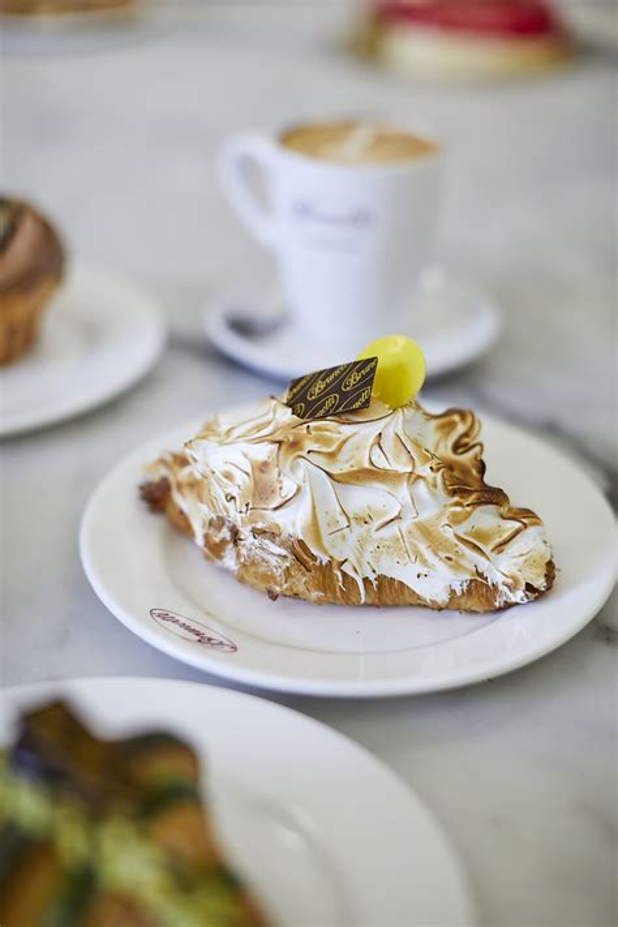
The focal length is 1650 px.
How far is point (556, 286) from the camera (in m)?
0.91
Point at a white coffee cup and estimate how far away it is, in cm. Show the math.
Location: (339, 230)
Edge pixels: (232, 136), (412, 303)
Size in the image = sqrt((412 - 232)^2 + (303 - 136)^2) = 246 px
Actual size: about 11.8 cm
Distance from the camera = focal length * actual size / size in the image = 1650 * 11.8 / 246 = 79.1 cm
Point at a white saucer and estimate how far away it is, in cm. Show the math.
Location: (292, 353)
Edge pixels: (209, 338), (498, 322)
Size in the image = sqrt((498 - 209)^2 + (338 - 322)^2) = 289 px
Actual size: about 14.4 cm
Distance from the camera = focal length * actual size / size in the image = 1650 * 14.4 / 289 = 82.2 cm
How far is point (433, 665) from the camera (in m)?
0.55
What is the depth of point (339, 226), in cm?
77.7
